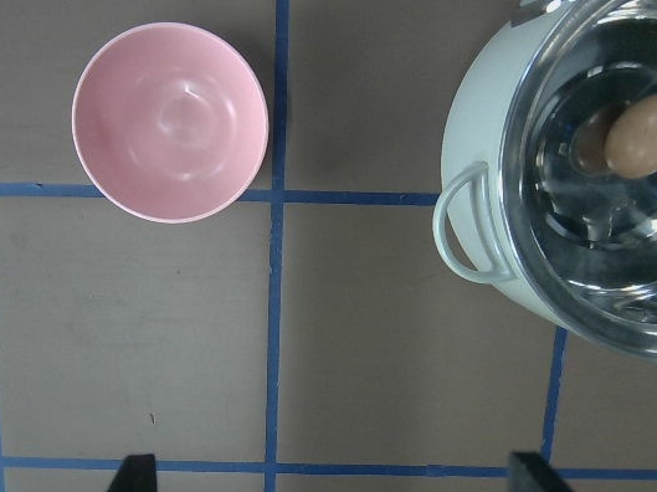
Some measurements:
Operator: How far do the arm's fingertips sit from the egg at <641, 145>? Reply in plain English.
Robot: Straight-line range from the fingertips to the egg at <641, 145>: 0.338 m.
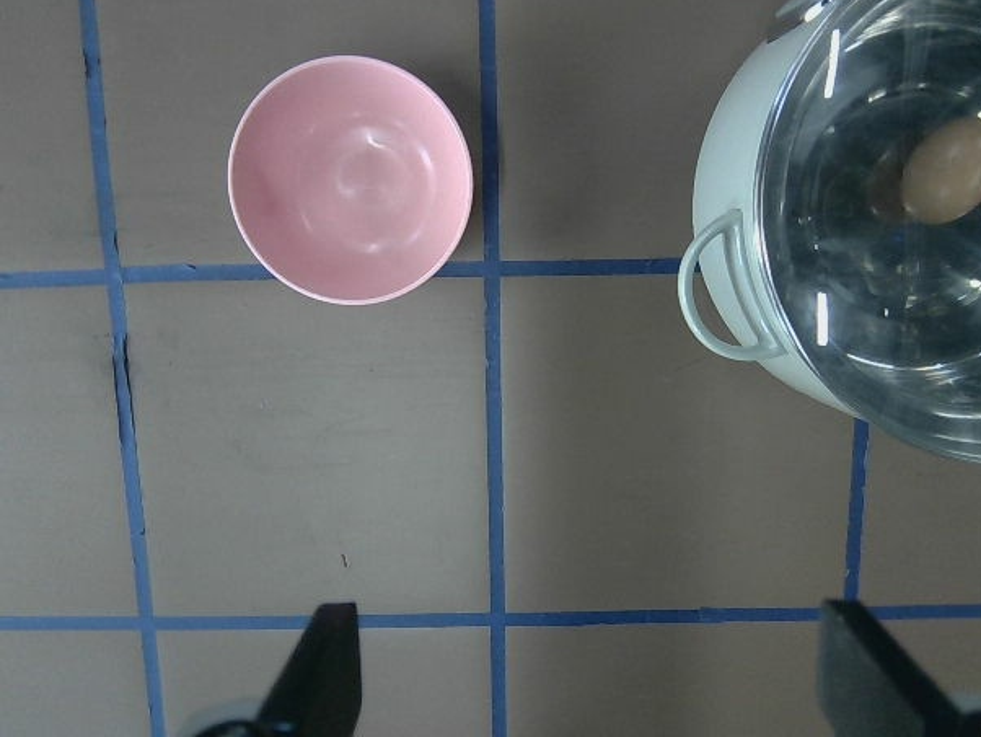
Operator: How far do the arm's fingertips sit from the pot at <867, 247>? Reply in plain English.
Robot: Straight-line range from the fingertips to the pot at <867, 247>: 0.343 m.
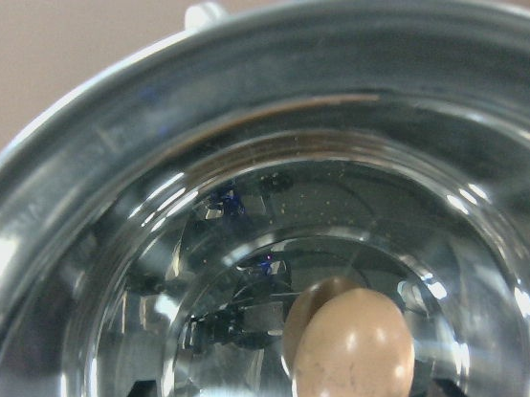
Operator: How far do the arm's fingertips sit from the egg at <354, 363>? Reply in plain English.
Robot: Straight-line range from the fingertips to the egg at <354, 363>: 0.028 m.
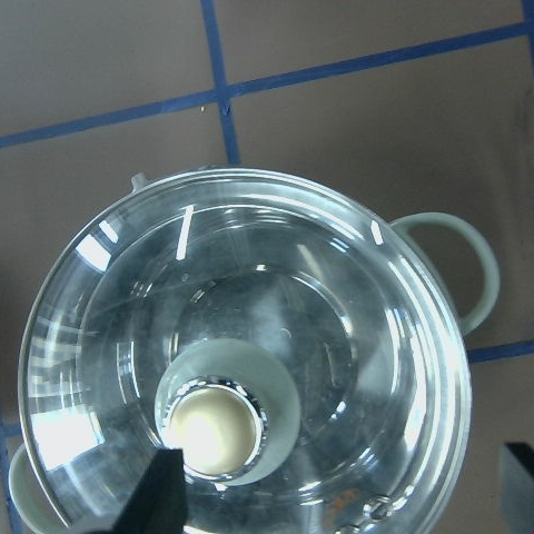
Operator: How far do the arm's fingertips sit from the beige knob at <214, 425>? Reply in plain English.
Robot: Straight-line range from the fingertips to the beige knob at <214, 425>: 0.083 m.
